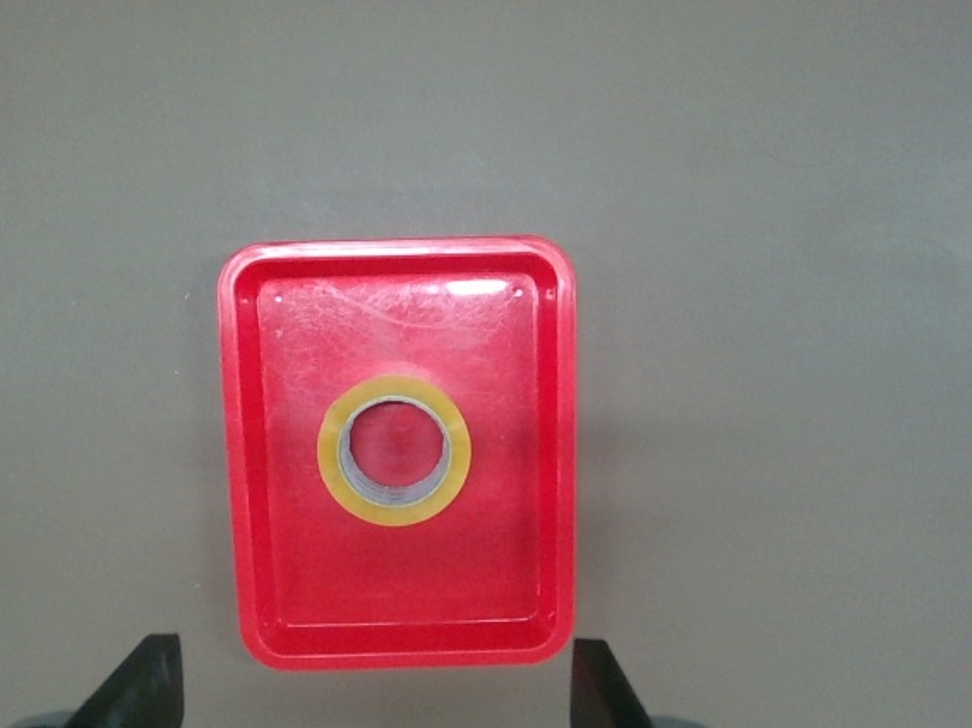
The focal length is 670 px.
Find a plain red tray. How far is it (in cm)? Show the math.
Location: (467, 317)
Edges: (395, 240), (407, 664)
Size in pixels = √((407 − 395)² + (664 − 240)²) = 424 px
Physical size ≈ 32.9 cm
Depth = focal length × physical size ÷ size in pixels = 670 × 32.9 ÷ 424 = 52.0 cm
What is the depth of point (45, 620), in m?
0.550
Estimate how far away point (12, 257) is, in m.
0.511
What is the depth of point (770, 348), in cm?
52.4
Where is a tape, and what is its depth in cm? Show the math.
Location: (379, 504)
Edges: (318, 451), (470, 451)
Size in pixels = 470 − 318 = 152 px
Physical size ≈ 11.1 cm
Depth = focal length × physical size ÷ size in pixels = 670 × 11.1 ÷ 152 = 48.9 cm
